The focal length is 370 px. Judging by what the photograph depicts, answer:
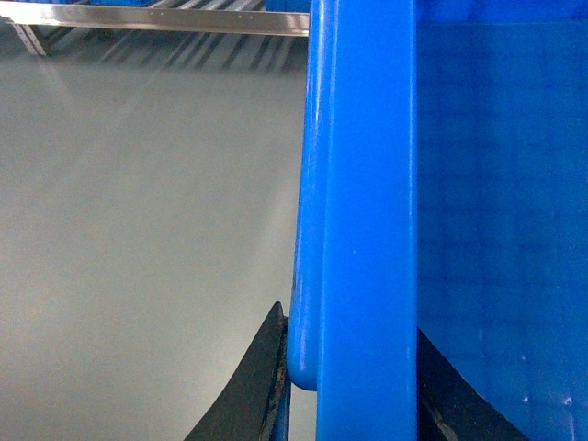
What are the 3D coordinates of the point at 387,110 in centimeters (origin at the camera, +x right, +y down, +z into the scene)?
(1.5, -2.2, 6.8)

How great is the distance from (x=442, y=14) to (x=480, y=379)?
0.23m

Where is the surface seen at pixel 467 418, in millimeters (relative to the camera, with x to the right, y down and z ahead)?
(27, 31, 60)

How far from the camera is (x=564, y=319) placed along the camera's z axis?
0.20 meters

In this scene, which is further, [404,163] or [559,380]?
[559,380]

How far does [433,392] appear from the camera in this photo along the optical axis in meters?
0.06

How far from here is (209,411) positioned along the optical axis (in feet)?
0.22

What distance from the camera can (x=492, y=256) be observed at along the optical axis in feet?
0.71

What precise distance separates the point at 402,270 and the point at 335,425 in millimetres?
29

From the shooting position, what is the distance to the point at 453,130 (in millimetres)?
231

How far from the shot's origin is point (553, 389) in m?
0.20

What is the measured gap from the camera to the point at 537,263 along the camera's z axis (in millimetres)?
211

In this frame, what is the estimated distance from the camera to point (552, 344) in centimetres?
20.3

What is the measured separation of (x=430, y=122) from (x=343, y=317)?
0.20 metres

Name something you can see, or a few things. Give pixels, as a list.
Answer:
- metal rail (155,16)

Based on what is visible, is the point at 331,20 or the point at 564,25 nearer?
the point at 331,20
